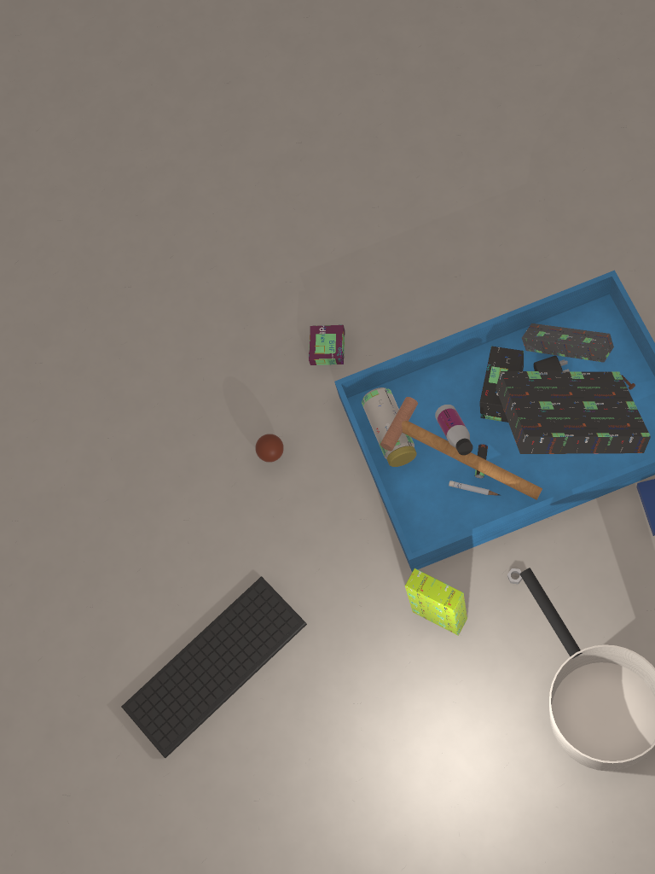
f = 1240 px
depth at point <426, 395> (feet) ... 8.2
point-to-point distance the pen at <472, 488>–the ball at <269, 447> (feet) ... 1.3
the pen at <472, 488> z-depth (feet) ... 7.9
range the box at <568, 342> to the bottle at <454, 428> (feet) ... 0.9
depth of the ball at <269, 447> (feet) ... 8.0
